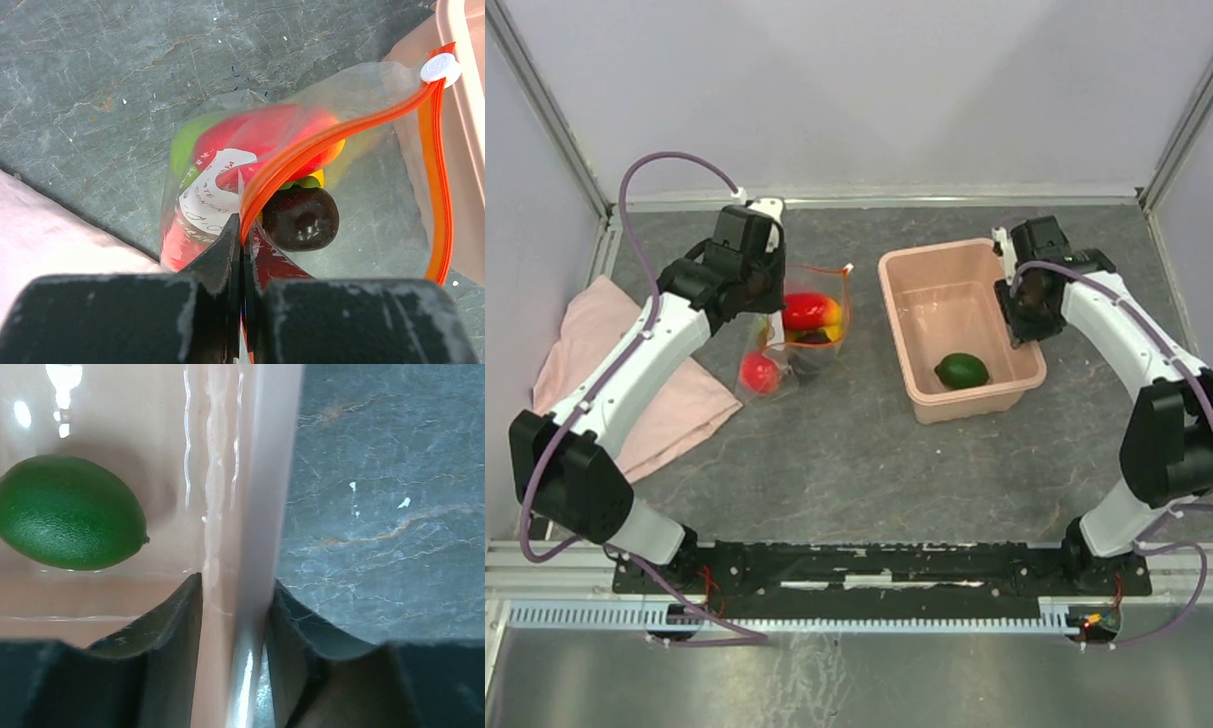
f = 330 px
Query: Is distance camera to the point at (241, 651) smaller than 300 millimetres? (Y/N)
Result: Y.
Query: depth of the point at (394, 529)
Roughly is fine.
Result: Approximately 271 millimetres.
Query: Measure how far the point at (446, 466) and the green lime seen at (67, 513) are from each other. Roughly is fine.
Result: Approximately 259 millimetres.
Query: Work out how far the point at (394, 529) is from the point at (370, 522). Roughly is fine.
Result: Approximately 24 millimetres.
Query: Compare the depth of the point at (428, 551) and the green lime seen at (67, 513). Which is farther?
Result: The point at (428, 551).
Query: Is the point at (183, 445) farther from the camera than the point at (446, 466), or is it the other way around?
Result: The point at (446, 466).
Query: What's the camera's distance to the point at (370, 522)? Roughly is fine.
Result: Approximately 266 millimetres.
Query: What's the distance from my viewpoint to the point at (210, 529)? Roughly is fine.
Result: Approximately 234 millimetres.
